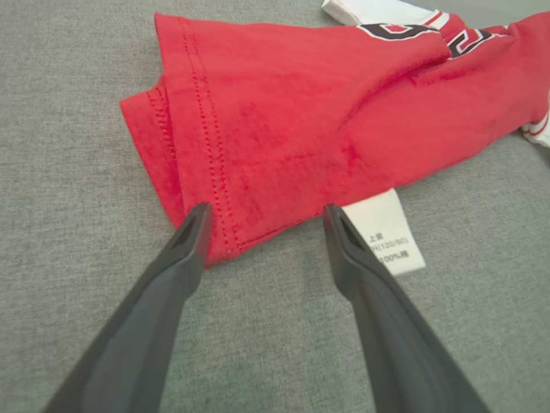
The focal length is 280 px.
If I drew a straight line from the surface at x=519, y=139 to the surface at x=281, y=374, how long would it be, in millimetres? 247 mm.
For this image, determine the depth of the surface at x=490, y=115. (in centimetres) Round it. 17 cm.
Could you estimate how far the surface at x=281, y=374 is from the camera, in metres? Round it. 0.11 m.
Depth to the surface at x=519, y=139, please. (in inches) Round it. 9 in.
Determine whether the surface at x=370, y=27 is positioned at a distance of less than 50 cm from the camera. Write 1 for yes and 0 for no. 1
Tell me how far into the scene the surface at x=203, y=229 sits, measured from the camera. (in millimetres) 90 mm.
